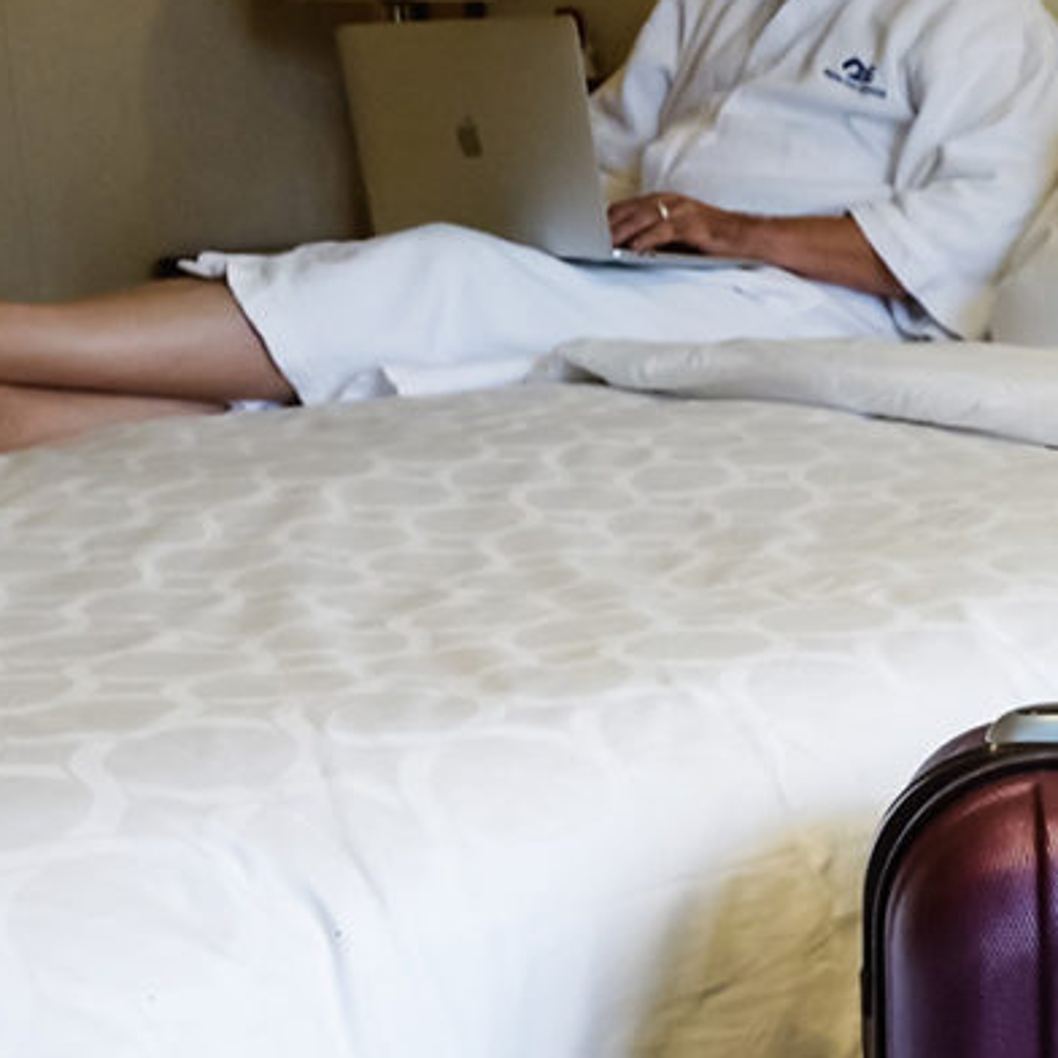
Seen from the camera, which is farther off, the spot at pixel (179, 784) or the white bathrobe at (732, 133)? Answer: The white bathrobe at (732, 133).
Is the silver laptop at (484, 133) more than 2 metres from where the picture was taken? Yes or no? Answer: Yes.
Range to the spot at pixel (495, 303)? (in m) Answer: 2.52 metres.
